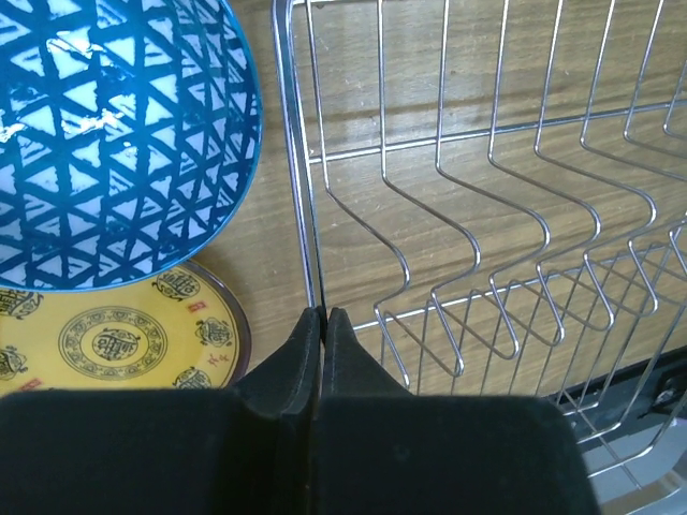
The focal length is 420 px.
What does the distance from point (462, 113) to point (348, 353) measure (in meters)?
0.182

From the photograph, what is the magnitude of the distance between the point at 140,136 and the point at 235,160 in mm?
48

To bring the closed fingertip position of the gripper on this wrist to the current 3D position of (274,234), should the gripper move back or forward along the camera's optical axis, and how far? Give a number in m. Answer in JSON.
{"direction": "forward", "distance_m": 0.088}

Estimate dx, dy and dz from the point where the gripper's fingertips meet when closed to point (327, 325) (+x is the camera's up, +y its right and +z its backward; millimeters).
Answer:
(0, 1, 27)

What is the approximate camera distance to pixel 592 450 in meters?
0.475

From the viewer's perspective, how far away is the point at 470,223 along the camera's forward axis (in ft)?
0.910

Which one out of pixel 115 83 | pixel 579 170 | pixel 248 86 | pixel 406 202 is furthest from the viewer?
pixel 579 170

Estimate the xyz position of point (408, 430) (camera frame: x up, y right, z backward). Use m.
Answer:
(-0.013, 0.005, -0.032)

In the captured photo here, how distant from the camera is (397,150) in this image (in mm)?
233

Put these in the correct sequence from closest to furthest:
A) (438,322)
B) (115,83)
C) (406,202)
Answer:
(115,83)
(406,202)
(438,322)

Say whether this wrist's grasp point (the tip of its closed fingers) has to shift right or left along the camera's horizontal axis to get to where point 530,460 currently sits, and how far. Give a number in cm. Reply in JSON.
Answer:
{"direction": "right", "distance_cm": 2.0}

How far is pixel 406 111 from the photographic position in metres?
0.222

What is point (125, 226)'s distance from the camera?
6.37 inches

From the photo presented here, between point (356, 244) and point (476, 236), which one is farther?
point (476, 236)

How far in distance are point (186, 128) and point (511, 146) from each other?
0.615 ft

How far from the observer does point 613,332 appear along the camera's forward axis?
40.4cm

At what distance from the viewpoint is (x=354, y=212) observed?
0.808 feet

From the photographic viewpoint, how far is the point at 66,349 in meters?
0.230

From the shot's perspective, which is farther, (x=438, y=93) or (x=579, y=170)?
(x=579, y=170)

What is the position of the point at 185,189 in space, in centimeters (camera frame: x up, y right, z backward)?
(2.9, -6.3, -16.4)

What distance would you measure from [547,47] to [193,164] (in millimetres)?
198

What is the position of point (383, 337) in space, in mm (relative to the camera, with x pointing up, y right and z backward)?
(-54, 27, -305)

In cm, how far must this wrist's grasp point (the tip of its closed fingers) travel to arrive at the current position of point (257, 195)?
9.9

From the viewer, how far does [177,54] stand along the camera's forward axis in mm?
151

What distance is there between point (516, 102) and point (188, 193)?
0.618 feet

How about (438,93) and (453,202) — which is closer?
(438,93)
